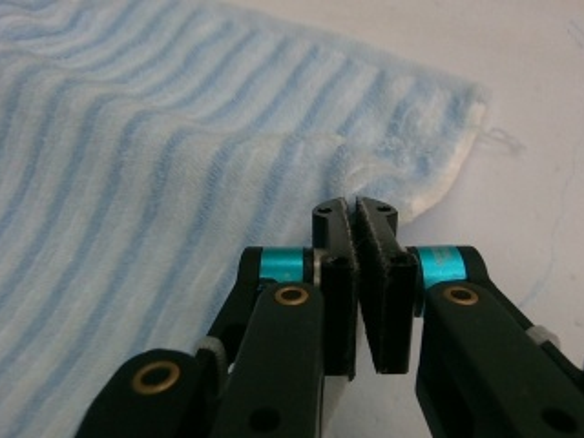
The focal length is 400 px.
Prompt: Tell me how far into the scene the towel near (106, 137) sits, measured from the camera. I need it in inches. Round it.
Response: about 7in

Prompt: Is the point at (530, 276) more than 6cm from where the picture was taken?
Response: yes

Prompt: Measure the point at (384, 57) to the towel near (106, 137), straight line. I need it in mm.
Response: about 134mm

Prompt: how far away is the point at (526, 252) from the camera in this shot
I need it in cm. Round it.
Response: about 14cm

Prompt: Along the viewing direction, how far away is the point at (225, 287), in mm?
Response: about 135mm

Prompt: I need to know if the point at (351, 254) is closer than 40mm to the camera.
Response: no

